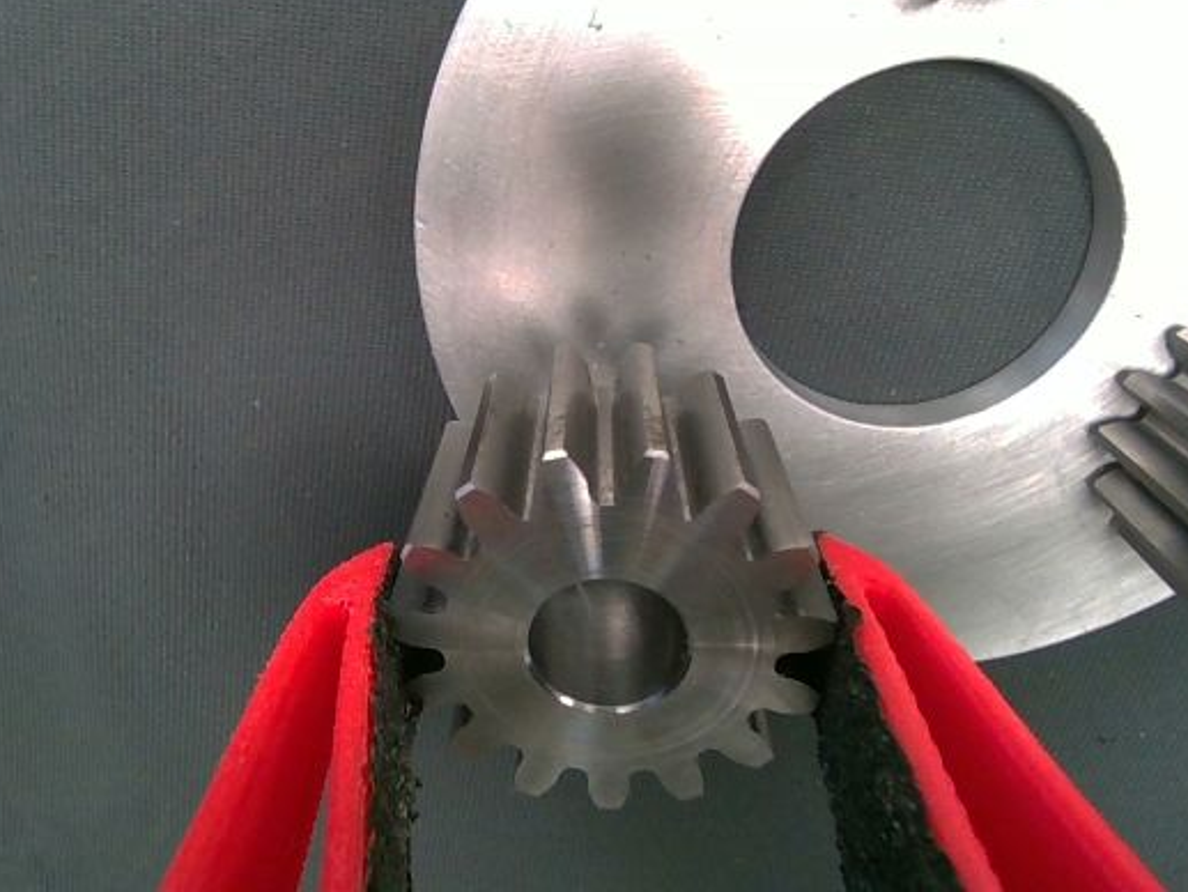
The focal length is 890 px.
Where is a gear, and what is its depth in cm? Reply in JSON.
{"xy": [610, 580], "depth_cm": 8.6}
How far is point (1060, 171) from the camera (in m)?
0.114
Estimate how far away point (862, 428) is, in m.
0.124
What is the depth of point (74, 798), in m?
0.173
